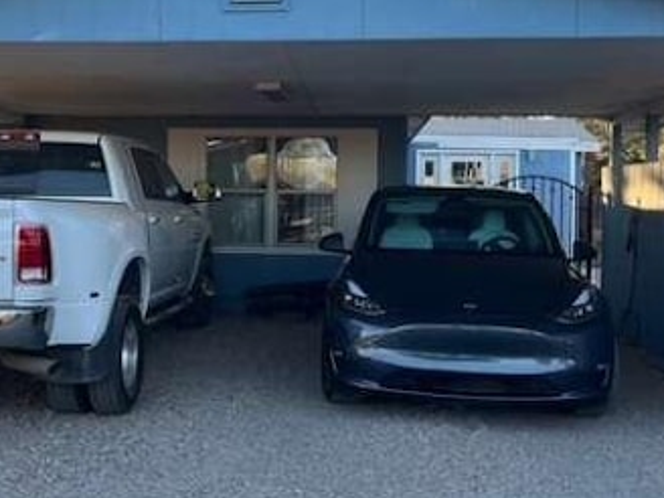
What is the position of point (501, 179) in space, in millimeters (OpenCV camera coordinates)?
(3933, -1648, 23686)

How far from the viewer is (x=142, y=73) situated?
27.9 feet

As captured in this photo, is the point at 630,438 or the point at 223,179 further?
the point at 223,179

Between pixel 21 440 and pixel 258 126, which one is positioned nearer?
pixel 21 440

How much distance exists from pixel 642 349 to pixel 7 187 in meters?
6.75

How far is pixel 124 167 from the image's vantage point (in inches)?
309

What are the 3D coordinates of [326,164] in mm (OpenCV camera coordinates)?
(-71, -1096, 12993)

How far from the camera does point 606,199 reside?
1311 centimetres

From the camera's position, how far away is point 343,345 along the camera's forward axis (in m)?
6.81

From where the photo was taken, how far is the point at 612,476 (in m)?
5.85

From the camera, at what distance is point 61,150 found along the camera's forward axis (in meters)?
7.57

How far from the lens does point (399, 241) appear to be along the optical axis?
825 cm

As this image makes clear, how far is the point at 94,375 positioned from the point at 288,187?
694 centimetres

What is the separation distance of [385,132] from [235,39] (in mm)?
6510

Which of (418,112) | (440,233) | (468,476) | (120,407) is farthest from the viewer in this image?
(418,112)

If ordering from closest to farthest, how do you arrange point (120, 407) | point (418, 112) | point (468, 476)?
point (468, 476) → point (120, 407) → point (418, 112)

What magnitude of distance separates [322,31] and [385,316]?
1.92 metres

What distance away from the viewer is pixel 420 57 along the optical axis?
7553mm

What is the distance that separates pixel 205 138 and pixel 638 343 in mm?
5785

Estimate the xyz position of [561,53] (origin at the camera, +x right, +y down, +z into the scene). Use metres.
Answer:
(1.66, -1.42, 7.32)

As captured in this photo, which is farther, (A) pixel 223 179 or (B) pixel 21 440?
(A) pixel 223 179

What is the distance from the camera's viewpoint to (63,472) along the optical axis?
558 cm

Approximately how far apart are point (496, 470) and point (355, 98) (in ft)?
18.5
